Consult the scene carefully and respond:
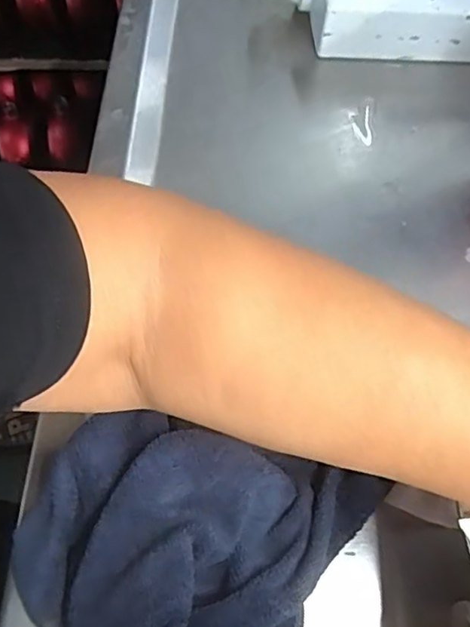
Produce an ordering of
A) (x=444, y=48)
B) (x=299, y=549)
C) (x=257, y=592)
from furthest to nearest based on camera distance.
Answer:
(x=444, y=48)
(x=299, y=549)
(x=257, y=592)

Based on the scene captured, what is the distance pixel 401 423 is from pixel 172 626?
0.417 feet

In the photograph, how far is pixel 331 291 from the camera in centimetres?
19.8

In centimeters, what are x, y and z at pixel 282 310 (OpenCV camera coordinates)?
(1.6, -0.1, 19.2)

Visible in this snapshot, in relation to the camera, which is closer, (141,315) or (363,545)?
(141,315)

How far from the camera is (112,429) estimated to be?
0.932 feet

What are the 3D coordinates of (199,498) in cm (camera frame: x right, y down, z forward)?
(-1.6, 8.5, 26.3)

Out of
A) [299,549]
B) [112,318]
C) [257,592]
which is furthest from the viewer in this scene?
[299,549]

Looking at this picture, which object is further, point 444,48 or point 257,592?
point 444,48

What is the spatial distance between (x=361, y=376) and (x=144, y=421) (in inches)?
5.11

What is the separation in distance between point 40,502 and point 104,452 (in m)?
0.043

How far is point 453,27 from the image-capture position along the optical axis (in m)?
0.464

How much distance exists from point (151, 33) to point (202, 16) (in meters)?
0.055

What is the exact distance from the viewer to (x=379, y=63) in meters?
0.489

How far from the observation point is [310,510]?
0.291 metres

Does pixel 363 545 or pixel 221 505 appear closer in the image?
pixel 221 505

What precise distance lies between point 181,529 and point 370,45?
40.0 cm

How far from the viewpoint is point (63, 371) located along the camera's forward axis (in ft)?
0.618

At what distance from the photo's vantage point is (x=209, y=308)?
0.626 feet

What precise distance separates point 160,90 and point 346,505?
326 millimetres

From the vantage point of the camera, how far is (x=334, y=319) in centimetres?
19.4

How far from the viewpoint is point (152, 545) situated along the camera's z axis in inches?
9.85

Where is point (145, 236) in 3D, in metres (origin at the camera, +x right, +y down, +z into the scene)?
(-0.029, -0.024, 0.194)
